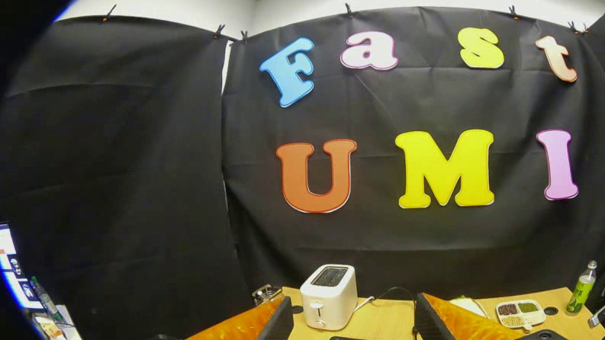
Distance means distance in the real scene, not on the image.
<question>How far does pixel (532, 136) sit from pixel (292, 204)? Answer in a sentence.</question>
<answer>The straight-line distance between pixel (292, 204) and pixel (532, 136) is 99.9 centimetres.</answer>
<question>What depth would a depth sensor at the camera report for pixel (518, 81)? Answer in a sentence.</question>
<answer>Along the camera's viewing axis, pixel (518, 81) is 61.1 centimetres out.</answer>
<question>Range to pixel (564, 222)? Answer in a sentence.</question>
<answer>In this image, the depth of pixel (564, 222) is roughly 48.3 centimetres.</answer>
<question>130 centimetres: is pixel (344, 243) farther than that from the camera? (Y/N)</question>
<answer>N</answer>
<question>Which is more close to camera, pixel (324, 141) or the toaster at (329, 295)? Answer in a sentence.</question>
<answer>Looking at pixel (324, 141) and the toaster at (329, 295), what sits nearer the lens is the toaster at (329, 295).</answer>
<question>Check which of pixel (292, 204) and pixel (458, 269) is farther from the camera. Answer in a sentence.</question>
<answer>Given pixel (292, 204) and pixel (458, 269), the farther one from the lens is pixel (292, 204).</answer>
